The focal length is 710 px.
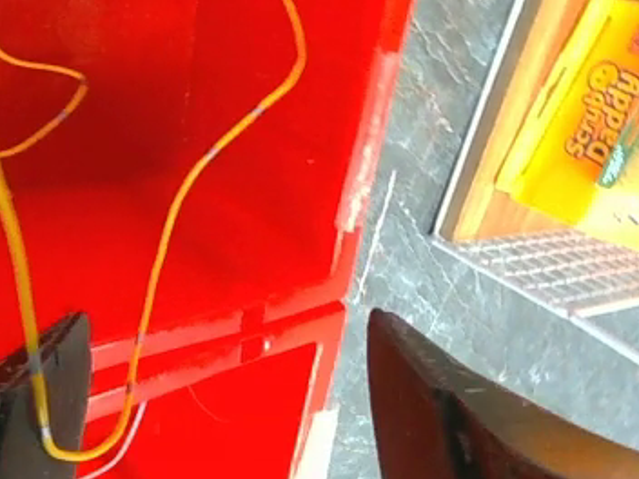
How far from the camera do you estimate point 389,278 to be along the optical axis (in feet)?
1.18

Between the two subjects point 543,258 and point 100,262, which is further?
point 543,258

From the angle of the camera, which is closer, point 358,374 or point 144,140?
point 144,140

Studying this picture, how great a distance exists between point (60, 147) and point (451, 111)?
187 millimetres

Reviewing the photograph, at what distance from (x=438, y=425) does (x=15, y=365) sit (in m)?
0.07

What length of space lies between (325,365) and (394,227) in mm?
143

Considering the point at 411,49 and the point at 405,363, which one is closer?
the point at 405,363

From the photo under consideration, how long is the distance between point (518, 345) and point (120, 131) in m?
0.36

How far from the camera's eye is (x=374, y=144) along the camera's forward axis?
0.584ft

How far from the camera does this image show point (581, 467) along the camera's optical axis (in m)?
0.07

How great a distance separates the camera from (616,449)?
0.09m

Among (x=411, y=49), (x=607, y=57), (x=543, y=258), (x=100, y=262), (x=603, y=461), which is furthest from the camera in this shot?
(x=543, y=258)

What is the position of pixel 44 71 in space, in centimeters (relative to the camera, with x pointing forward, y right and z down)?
(19.3, -7.8, -4.8)

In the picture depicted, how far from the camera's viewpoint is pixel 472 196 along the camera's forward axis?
35.4 centimetres

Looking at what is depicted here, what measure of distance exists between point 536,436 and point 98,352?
0.336 feet

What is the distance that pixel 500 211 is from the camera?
37.2 cm

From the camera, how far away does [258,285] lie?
0.617ft

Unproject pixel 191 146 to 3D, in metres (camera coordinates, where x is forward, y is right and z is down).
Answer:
(0.233, -0.043, -0.031)

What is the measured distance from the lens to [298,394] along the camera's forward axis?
21.6cm

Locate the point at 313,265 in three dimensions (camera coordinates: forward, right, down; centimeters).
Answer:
(19.6, -0.2, 0.7)

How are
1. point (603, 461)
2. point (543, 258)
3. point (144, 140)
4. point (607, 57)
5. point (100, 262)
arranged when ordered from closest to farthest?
point (603, 461) → point (100, 262) → point (144, 140) → point (607, 57) → point (543, 258)

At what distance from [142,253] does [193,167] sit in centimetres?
4.8

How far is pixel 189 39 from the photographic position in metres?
0.22
